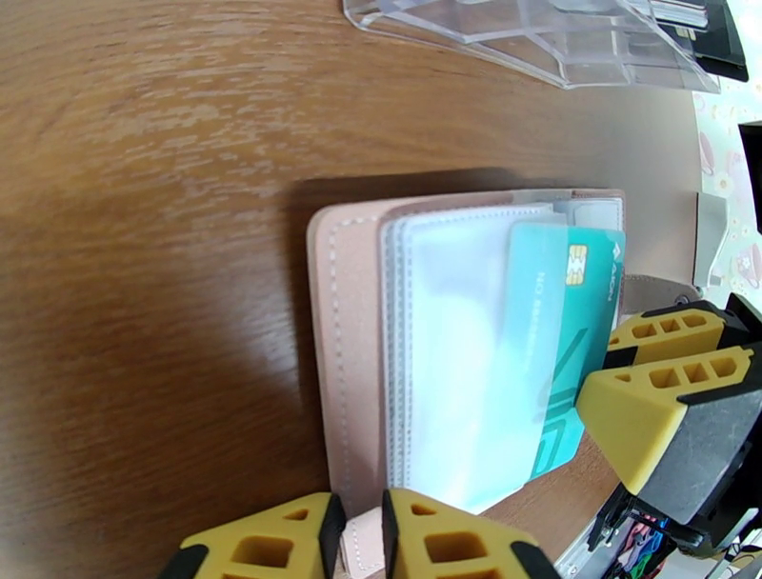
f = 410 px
Someone behind the camera is looking at the sleeve located at column 457, row 343. Which way should they turn their head to see the card located at column 582, row 314, left or right? right
When adding a border on one side to centre the card located at column 582, row 314, which side gets the border, right or left? right
